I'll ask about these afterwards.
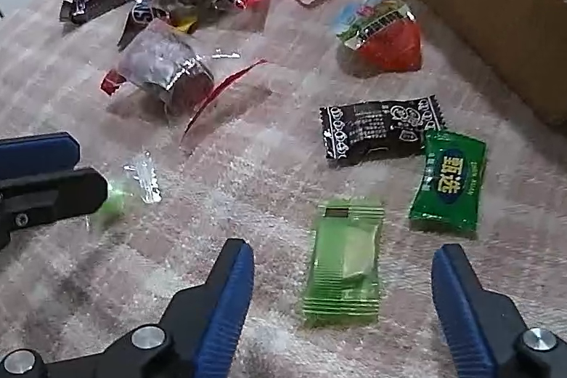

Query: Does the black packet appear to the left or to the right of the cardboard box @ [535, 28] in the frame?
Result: left
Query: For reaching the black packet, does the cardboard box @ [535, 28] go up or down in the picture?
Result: down
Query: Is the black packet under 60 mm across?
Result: Yes
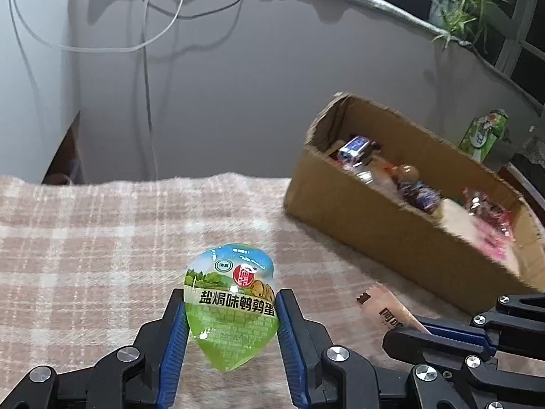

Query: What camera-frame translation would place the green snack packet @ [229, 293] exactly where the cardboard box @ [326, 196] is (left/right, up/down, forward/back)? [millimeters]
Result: right: 65, up: 43 and forward: 89
